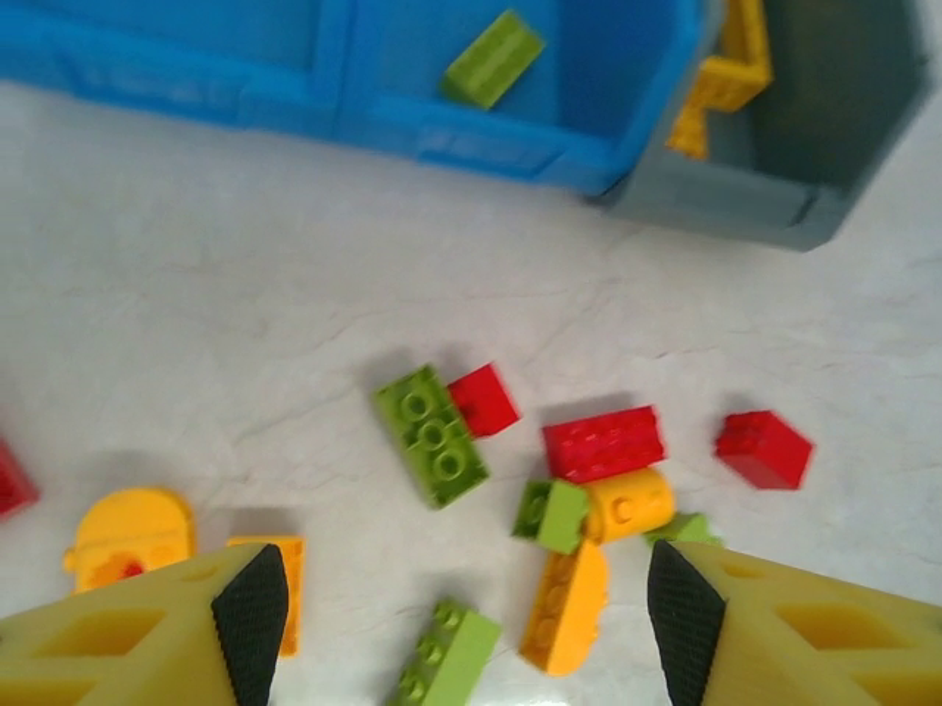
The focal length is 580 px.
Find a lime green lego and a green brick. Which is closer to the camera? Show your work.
Lime green lego: at (489, 66), depth ≈ 32.6 cm
Green brick: at (554, 506), depth ≈ 27.8 cm
Comparison: 27.8 < 32.6
Answer: green brick
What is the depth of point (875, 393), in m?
0.407
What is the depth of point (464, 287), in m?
0.319
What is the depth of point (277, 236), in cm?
29.1
